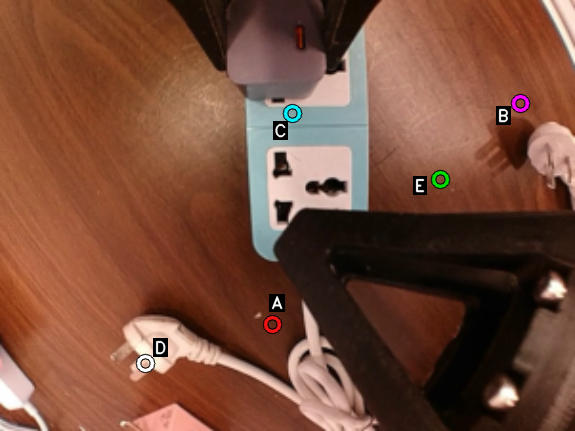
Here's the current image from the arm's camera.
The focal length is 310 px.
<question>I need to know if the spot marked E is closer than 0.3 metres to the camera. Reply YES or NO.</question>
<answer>YES.</answer>
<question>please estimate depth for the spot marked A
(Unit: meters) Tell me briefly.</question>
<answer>About 0.173 metres.</answer>
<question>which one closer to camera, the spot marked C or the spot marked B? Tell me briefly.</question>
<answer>It looks like the spot marked C is nearer.</answer>
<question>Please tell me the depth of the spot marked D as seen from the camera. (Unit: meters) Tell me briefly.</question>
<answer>0.145 metres or so.</answer>
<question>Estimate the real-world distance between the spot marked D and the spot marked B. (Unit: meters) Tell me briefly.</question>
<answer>approx 0.274 metres</answer>
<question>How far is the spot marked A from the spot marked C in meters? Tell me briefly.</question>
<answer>Roughly 0.120 metres.</answer>
